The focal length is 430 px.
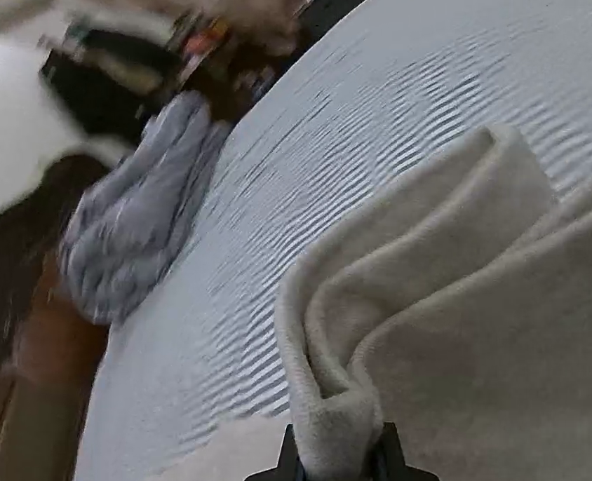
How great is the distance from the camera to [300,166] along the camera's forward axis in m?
0.720

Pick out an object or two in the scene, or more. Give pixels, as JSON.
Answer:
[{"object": "pants", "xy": [482, 299]}]

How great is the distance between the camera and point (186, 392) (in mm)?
597

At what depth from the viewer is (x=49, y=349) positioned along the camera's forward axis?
127.3cm

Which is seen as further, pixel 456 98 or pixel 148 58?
pixel 148 58

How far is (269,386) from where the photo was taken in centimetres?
42.3

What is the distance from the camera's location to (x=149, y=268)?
115.3 cm

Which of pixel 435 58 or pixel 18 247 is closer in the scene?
pixel 435 58

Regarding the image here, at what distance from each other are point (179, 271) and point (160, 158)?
47.9 centimetres

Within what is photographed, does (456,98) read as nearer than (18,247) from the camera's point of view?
Yes

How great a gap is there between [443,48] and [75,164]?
6.108ft

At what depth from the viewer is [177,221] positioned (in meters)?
1.198

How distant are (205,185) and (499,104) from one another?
1073 mm

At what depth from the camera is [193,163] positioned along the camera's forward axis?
1.397m

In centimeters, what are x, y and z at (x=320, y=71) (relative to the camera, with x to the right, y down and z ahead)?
(5.3, -43.3, 103.7)

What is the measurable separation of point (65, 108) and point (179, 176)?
1.323 m

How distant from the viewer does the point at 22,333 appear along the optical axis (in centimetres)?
125.5

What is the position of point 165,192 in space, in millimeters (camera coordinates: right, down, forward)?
(-375, -148, 1210)
